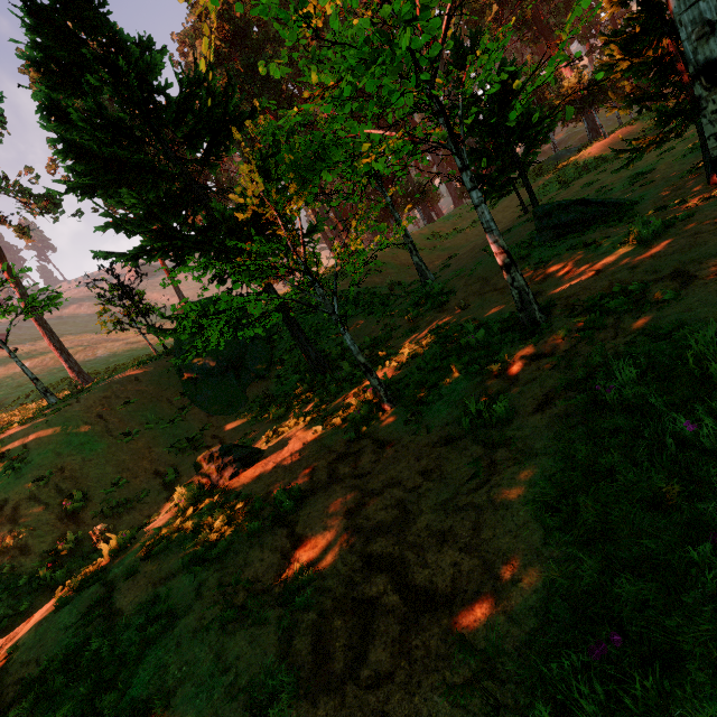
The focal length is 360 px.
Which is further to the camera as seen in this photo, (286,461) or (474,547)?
(286,461)

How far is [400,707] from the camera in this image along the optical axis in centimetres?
266

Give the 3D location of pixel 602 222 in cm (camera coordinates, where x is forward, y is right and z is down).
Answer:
(1150, 782, -437)

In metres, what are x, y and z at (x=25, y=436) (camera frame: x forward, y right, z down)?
(12.25, -11.39, 2.66)

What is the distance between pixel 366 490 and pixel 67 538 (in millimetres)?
8808

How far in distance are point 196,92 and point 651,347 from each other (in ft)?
45.2

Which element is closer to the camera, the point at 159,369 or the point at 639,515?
the point at 639,515

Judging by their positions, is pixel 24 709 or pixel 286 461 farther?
pixel 286 461

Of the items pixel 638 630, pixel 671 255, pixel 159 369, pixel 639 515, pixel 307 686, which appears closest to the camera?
pixel 638 630

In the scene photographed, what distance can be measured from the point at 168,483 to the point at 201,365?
5.38 metres

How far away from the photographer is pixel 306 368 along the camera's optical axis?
15141 millimetres

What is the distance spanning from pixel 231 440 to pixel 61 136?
31.8 feet

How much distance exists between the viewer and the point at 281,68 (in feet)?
18.1

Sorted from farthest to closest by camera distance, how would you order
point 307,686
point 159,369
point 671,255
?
point 159,369 → point 671,255 → point 307,686

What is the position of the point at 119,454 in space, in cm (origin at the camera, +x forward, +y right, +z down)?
(1212, -808, 324)

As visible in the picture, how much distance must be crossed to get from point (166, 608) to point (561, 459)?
17.3 ft

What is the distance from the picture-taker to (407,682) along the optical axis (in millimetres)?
2781

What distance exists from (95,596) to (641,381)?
26.7ft

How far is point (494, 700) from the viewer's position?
2395 mm

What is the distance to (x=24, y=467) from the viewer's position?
1101cm

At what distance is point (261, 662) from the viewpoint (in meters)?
3.62

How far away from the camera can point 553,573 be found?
2875mm

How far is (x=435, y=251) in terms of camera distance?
27094 mm
